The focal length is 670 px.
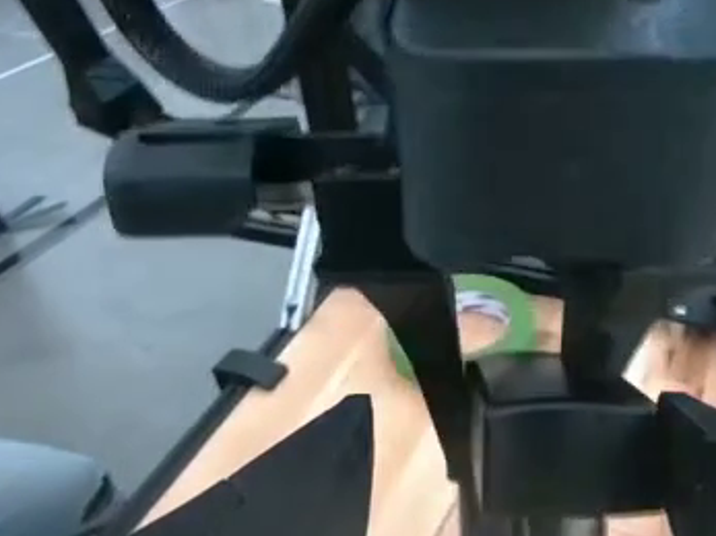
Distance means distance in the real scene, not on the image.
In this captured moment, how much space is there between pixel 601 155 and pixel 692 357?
48.5 centimetres

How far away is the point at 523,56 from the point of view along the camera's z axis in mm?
77

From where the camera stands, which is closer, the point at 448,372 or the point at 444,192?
the point at 444,192

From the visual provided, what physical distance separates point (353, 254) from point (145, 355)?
76.09 inches

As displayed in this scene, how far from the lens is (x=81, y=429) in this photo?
1771mm

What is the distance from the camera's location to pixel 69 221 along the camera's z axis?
8.799ft

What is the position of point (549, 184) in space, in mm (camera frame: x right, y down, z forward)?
(24, -11, 83)

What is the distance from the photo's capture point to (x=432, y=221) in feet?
0.29

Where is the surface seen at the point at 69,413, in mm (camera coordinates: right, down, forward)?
(-737, 380, 1829)

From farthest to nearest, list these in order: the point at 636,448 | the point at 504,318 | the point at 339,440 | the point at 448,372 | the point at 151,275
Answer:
1. the point at 151,275
2. the point at 504,318
3. the point at 448,372
4. the point at 636,448
5. the point at 339,440

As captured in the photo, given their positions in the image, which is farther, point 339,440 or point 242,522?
point 339,440

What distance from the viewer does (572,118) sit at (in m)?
0.08

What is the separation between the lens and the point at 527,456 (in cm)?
11.0

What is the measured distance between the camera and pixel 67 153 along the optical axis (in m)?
3.20

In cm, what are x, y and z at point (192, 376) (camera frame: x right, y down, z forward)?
(-43.4, 29.4, 186.7)

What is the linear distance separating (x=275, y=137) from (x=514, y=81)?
0.240 ft

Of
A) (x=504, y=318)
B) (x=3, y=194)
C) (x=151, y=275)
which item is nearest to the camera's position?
(x=504, y=318)

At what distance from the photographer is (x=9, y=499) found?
0.82 meters

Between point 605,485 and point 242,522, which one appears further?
point 605,485

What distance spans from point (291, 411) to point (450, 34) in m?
0.48

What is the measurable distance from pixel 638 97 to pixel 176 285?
224.5 cm

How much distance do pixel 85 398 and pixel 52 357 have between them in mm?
239

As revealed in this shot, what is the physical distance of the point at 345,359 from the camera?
569 mm
